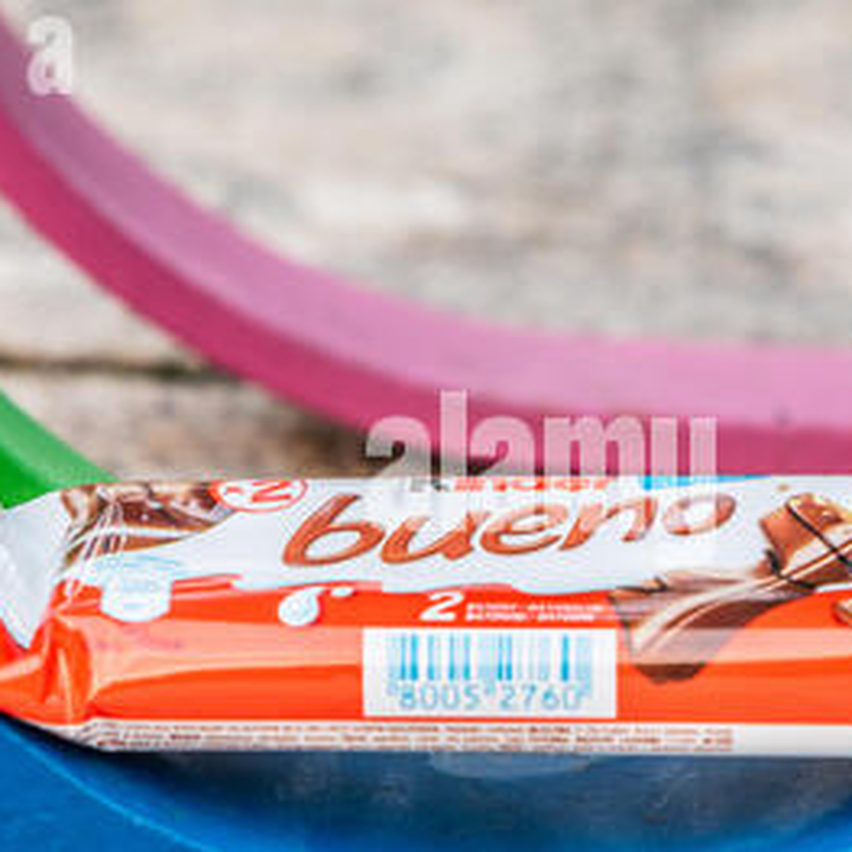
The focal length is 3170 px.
How long is the barcode at (x=490, y=672)? Roughly is fine. -> ~3 cm
